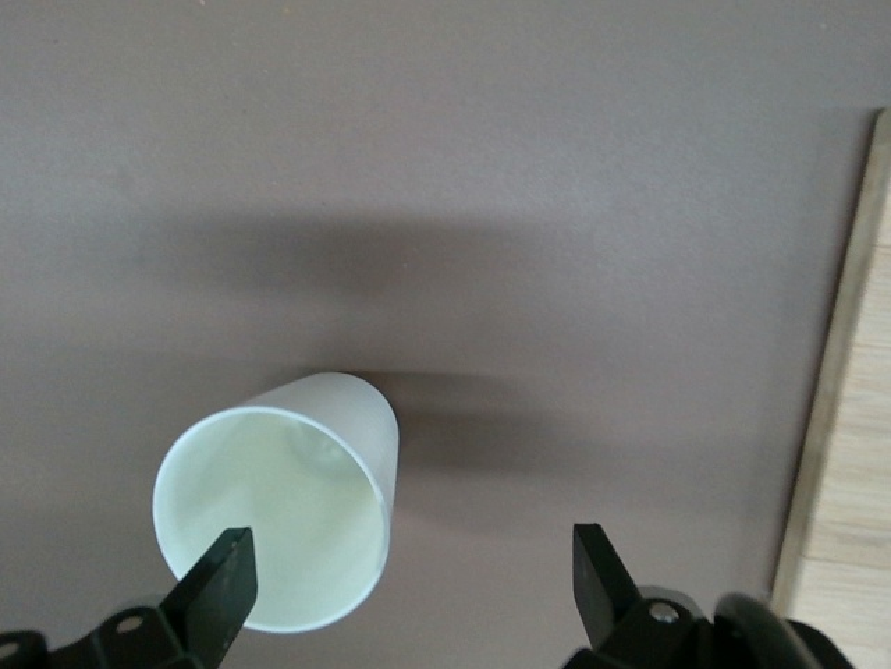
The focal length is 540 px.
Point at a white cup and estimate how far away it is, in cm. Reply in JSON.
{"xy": [293, 466], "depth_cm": 24.0}
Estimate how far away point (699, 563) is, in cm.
24.2
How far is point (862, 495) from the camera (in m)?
0.218
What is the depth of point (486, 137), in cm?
21.4
